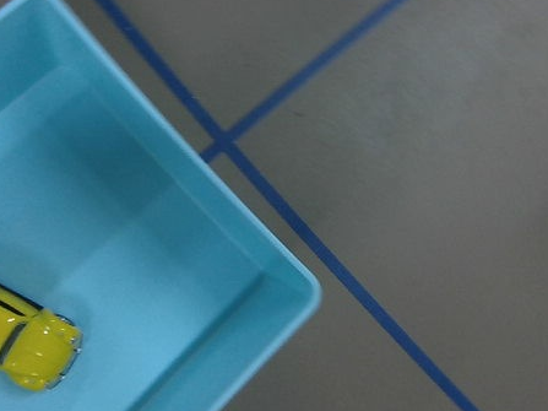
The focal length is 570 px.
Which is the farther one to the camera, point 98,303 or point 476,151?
point 476,151

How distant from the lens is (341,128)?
45.0cm

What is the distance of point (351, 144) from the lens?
1.478 ft

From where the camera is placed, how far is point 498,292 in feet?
1.528

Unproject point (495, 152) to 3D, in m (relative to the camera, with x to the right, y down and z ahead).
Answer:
(0.181, -0.043, 0.471)

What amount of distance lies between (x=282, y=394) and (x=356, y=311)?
0.083m

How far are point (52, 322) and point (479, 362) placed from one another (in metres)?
0.323

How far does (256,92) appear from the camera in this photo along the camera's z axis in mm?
439

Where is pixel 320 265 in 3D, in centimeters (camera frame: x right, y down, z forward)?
(3.5, 4.6, 44.1)

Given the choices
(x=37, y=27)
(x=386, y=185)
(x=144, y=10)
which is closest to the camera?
(x=37, y=27)

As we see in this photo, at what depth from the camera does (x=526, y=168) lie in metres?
0.476

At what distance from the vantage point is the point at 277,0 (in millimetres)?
446

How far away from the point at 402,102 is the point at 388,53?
0.137ft

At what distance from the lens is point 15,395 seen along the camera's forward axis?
1.267 ft

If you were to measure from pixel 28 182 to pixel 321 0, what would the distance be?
0.267 metres

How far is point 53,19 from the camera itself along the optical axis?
32.5 cm

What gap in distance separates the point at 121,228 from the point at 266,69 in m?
0.166

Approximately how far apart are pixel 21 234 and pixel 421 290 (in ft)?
0.993

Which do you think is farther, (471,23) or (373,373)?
(471,23)

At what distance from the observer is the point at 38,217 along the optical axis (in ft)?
1.290

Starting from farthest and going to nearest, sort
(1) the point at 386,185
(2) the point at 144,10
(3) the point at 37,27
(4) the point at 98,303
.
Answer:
1. (1) the point at 386,185
2. (2) the point at 144,10
3. (4) the point at 98,303
4. (3) the point at 37,27

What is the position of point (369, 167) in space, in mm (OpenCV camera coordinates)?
(75, -30, 452)
